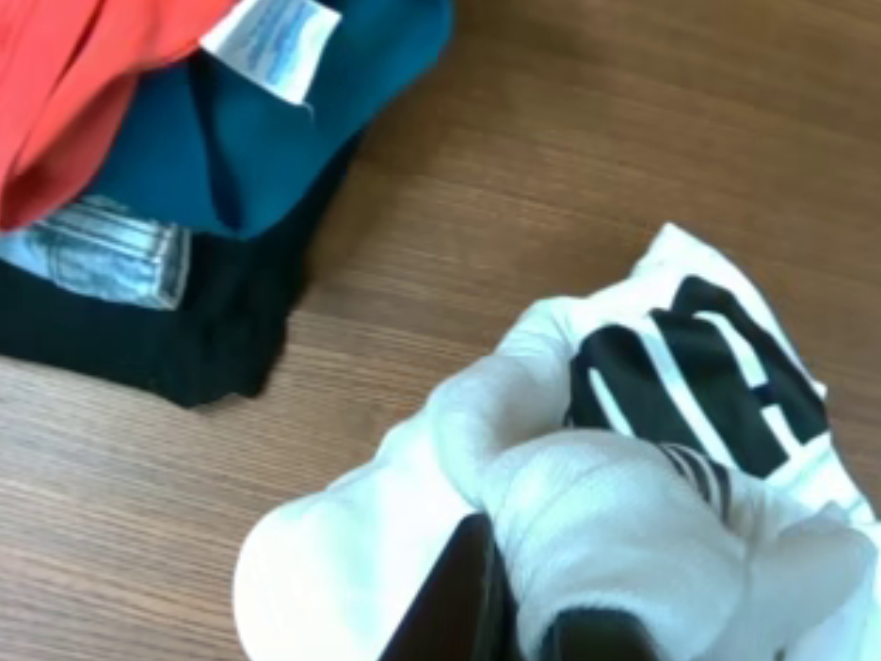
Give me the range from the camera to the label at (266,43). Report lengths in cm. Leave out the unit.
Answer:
28.6
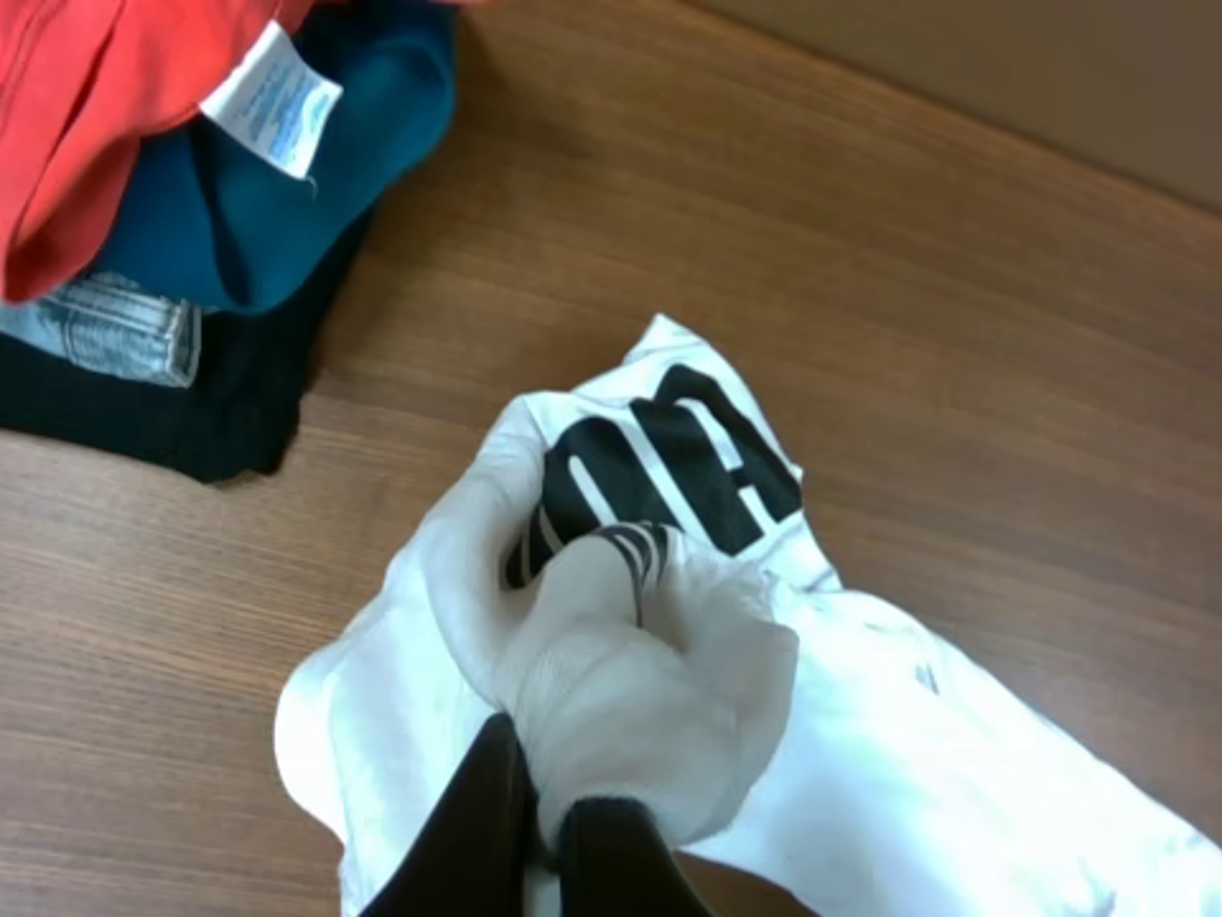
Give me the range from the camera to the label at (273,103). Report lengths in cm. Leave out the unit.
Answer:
25.7
